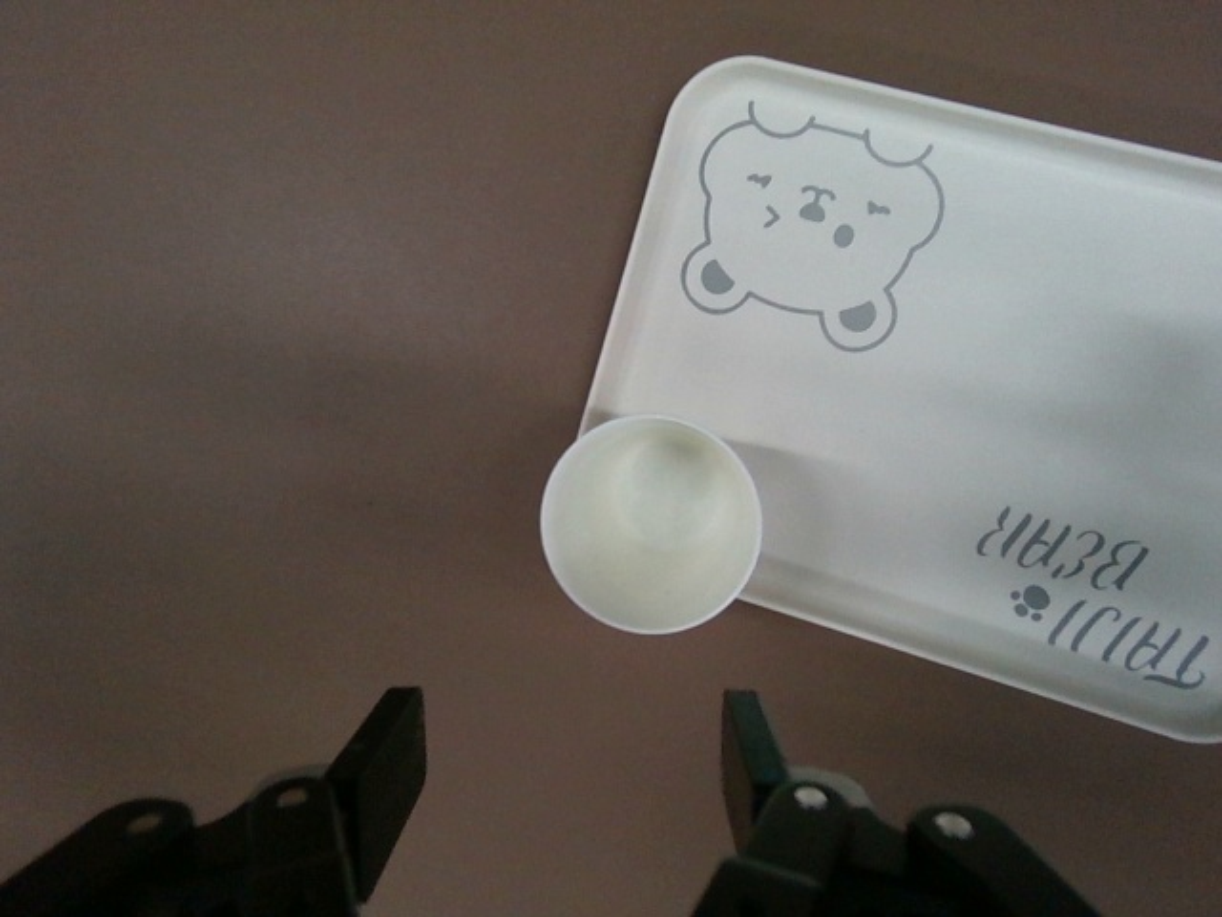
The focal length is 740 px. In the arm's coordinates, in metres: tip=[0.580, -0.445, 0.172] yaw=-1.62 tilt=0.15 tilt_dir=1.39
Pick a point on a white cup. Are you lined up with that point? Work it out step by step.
White cup: pixel (652, 524)
Spot straight below the gripper: (628, 627)
Gap right in the image ≈ 0.000 m
Gap up in the image ≈ 0.024 m
Image right, in the arm's axes = (cos(yaw), sin(yaw)) = (cos(-1.62), sin(-1.62)) = (-0.049, -0.999)
Image up, in the arm's axes = (-sin(yaw), cos(yaw)) = (0.999, -0.049)
Move = gap right * image right + gap up * image up = 0.000 * (-0.049, -0.999) + 0.024 * (0.999, -0.049) = (0.024, -0.001) m
Target = tip + move = (0.580, -0.445) + (0.024, -0.001) = (0.604, -0.446) m
Distance to move = sqrt(0.024^2 + (-0.001)^2) = 0.024 m
Lined up (within 0.02 m)? 0.024 >= 0.02, so no
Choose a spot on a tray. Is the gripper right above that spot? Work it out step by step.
Tray: pixel (940, 314)
Spot straight below the gripper: (628, 627)
Gap right in the image ≈ 0.124 m
Gap up in the image ≈ 0.113 m
Image right, in the arm's axes = (cos(yaw), sin(yaw)) = (cos(-1.62), sin(-1.62)) = (-0.049, -0.999)
Image up, in the arm's axes = (-sin(yaw), cos(yaw)) = (0.999, -0.049)
Move = gap right * image right + gap up * image up = 0.124 * (-0.049, -0.999) + 0.113 * (0.999, -0.049) = (0.107, -0.129) m
Target = tip + move = (0.580, -0.445) + (0.107, -0.129) = (0.687, -0.574) m
Distance to move = sqrt(0.107^2 + (-0.129)^2) = 0.168 m
Lined up (within 0.02 m)? 0.168 >= 0.02, so no
